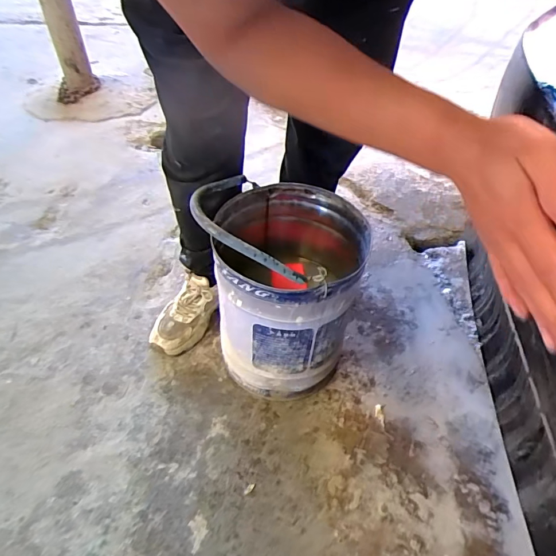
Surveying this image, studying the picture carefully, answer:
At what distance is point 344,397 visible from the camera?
33.01 inches

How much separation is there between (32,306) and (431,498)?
0.893 metres

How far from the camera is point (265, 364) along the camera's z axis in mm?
738

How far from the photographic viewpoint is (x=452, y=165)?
1.021 ft

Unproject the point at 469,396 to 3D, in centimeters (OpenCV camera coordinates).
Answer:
(41.1, 25.6, 86.8)

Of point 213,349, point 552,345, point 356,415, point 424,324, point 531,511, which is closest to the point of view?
point 552,345

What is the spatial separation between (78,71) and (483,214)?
1.992 meters

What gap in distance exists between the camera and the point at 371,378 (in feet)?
2.874

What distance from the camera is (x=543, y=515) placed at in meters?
0.324

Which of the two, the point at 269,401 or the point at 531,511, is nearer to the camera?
the point at 531,511

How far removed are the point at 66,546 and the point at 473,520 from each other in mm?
670

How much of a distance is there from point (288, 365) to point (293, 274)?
0.226 meters

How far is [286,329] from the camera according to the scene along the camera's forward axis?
65.2 centimetres

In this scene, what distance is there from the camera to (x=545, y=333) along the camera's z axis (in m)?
0.279

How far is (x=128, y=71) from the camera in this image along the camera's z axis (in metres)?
2.073

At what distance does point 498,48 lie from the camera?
224.3 cm

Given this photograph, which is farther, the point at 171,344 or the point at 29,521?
the point at 171,344

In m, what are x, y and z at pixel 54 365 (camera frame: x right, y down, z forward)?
(-0.453, 0.177, 0.817)

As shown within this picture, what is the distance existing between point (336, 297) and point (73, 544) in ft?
1.842

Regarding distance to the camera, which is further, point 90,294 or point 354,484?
point 90,294

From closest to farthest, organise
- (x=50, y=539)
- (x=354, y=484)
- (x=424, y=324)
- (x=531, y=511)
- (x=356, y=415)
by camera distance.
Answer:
(x=531, y=511) < (x=50, y=539) < (x=354, y=484) < (x=356, y=415) < (x=424, y=324)

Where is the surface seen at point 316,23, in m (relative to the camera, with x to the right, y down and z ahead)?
(0.034, -0.224, 0.355)

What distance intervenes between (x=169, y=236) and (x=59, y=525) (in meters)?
0.734
